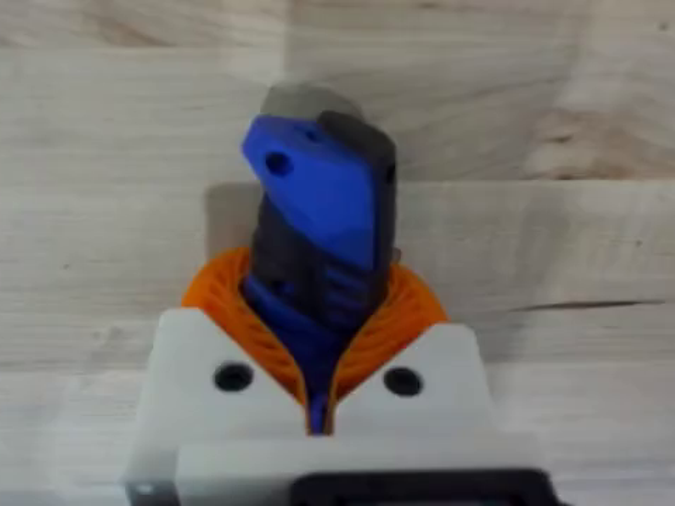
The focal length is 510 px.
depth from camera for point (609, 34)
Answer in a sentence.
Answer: I'd estimate 16.2 cm.
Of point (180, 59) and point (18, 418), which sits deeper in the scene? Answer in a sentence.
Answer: That would be point (18, 418).
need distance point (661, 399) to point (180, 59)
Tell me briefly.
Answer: Estimated: 27.4 cm.
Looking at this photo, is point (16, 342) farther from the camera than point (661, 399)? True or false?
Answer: False.
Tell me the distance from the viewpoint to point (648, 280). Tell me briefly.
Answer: 22.3 cm.
